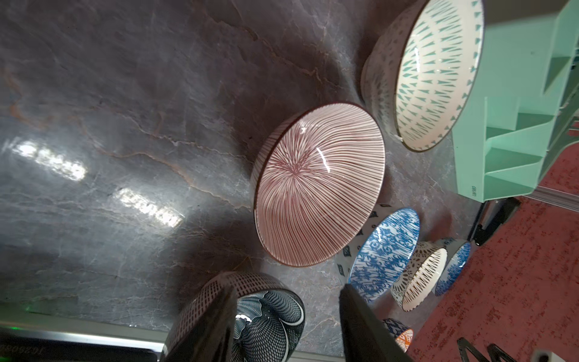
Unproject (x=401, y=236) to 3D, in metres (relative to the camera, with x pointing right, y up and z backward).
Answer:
(0.147, -0.068, -0.261)

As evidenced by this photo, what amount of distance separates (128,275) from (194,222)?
0.06 meters

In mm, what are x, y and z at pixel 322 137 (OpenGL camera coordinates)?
(30, 34, -173)

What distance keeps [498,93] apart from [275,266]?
0.32 metres

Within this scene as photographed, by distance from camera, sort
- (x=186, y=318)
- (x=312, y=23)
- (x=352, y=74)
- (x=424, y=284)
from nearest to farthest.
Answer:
(x=186, y=318) → (x=312, y=23) → (x=352, y=74) → (x=424, y=284)

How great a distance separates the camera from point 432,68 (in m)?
0.21

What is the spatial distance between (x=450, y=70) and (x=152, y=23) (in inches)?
9.92

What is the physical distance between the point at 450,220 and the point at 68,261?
612mm

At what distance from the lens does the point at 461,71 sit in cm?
19.5

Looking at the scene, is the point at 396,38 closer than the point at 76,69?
No

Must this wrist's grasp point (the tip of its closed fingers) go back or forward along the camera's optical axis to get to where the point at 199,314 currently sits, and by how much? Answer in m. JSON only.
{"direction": "forward", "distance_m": 0.033}

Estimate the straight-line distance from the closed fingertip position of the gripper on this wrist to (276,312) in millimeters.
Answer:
120

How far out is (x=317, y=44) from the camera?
0.541ft

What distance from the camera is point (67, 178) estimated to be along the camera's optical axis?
115mm

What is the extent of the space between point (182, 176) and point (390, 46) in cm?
17.3

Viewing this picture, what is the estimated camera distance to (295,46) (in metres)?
0.16

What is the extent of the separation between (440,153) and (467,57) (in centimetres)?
17.9

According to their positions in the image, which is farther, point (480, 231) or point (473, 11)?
point (480, 231)

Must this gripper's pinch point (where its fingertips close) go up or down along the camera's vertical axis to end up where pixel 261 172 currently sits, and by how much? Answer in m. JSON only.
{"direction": "up", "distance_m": 0.054}

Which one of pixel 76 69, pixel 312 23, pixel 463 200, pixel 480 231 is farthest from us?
pixel 480 231

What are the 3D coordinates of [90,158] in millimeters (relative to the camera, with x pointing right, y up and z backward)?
(-114, 11, -118)

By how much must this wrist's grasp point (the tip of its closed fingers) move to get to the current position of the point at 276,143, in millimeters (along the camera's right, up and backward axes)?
(-6, 68, -14)

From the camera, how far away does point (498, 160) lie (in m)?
0.35

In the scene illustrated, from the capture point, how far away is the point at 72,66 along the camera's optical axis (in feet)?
0.34

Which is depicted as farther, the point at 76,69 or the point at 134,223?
the point at 134,223

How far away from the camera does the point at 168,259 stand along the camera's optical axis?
0.526 ft

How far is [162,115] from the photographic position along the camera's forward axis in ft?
0.42
